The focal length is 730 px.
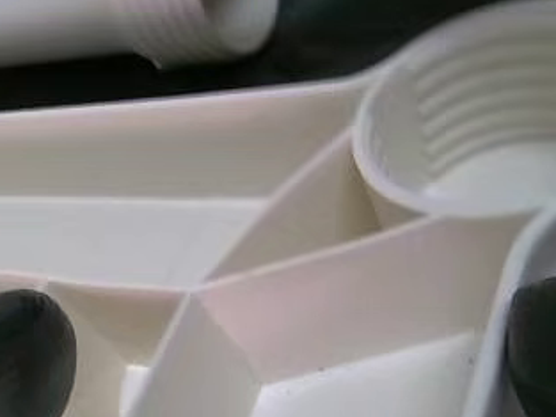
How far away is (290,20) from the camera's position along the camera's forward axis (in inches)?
9.44

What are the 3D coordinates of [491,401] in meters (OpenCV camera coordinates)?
(0.029, 0.026, 0.098)

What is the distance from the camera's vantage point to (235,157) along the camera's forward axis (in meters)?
0.18

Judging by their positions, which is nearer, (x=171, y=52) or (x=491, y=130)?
(x=491, y=130)

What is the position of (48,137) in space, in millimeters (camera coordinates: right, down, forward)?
(-66, -20, 203)

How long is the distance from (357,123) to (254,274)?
0.04 meters

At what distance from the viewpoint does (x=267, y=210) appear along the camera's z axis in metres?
0.14

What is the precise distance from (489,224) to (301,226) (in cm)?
4.0

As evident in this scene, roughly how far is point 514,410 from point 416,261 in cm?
3.0

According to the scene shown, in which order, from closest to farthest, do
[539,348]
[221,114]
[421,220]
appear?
[539,348], [421,220], [221,114]

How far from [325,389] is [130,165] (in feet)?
0.30

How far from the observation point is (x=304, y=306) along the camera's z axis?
0.435ft

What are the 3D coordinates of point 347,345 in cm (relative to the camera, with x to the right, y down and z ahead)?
(1.3, 2.5, 13.2)

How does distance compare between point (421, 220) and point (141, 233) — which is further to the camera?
point (141, 233)

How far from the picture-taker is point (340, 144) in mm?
144

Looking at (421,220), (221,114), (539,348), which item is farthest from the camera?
(221,114)

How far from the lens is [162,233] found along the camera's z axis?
177mm

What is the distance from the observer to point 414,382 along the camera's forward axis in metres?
0.12

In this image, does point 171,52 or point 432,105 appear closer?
point 432,105

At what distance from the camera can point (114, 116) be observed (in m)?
0.19

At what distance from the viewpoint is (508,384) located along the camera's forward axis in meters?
0.10

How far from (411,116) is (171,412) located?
0.248 feet

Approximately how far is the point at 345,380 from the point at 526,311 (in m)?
0.05
